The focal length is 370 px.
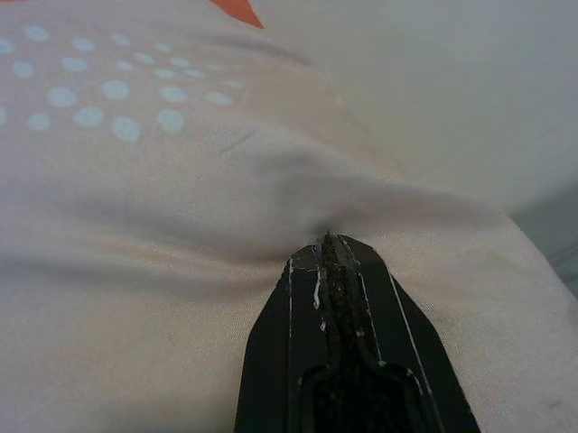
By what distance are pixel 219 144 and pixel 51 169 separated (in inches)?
1.72

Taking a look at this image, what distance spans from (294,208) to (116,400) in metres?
0.06

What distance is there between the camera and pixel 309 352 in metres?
0.06

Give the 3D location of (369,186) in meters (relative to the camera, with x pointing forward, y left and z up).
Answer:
(0.104, -0.022, 0.009)

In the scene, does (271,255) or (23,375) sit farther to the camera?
(271,255)

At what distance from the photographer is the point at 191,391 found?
77mm

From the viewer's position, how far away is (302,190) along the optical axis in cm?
10.0

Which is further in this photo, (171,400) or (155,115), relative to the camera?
(155,115)

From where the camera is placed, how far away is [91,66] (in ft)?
0.37

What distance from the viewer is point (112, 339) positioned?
0.08m

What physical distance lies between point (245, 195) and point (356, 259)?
36mm

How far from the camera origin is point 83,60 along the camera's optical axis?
0.369 feet

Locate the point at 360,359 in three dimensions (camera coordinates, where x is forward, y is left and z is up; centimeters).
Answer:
(6.2, -1.2, -2.5)

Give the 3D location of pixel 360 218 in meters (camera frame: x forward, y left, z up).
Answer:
(0.105, -0.020, 0.000)

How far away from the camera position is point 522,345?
9.0 centimetres

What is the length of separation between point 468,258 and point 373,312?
55 mm

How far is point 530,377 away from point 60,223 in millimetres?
121

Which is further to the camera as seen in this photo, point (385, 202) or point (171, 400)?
point (385, 202)

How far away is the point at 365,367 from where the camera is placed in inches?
2.42

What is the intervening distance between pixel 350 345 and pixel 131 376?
0.05 m

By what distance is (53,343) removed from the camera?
76mm
